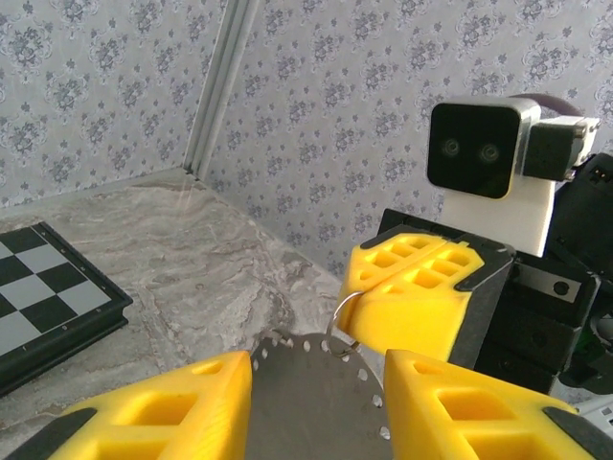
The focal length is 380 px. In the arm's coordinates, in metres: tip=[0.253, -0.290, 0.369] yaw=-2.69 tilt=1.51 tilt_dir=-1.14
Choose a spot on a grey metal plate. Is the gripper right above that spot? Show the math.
Grey metal plate: pixel (318, 407)
Going straight down, the gripper lands: below the image
Gap right in the image ≈ 0.016 m
Gap up in the image ≈ 0.019 m
Image right, in the arm's axes = (cos(yaw), sin(yaw)) = (cos(-2.69), sin(-2.69)) = (-0.900, -0.436)
Image up, in the arm's axes = (-sin(yaw), cos(yaw)) = (0.436, -0.900)
Move = gap right × image right + gap up × image up = 0.016 × (-0.900, -0.436) + 0.019 × (0.436, -0.900) = (-0.006, -0.024) m
New position = tip + move = (0.253, -0.290) + (-0.006, -0.024) = (0.247, -0.314) m
Distance to move = √((-0.006)² + (-0.024)²) = 0.025 m
Lined up (within 0.02 m)? 0.025 ≥ 0.02, so no
